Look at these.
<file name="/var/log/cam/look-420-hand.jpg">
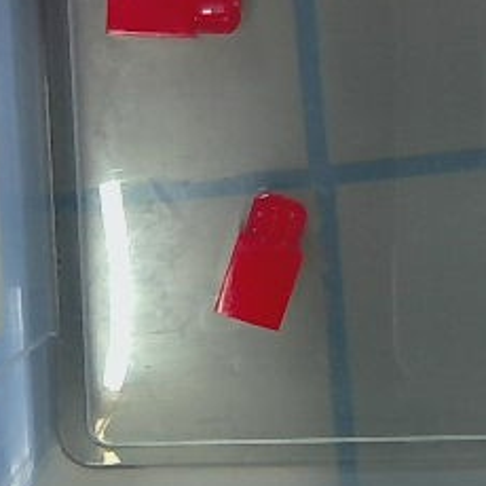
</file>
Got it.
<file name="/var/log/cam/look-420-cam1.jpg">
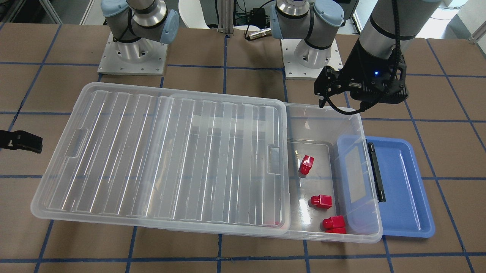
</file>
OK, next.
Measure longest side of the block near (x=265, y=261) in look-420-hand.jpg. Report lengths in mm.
60 millimetres

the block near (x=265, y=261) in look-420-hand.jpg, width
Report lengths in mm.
32 millimetres

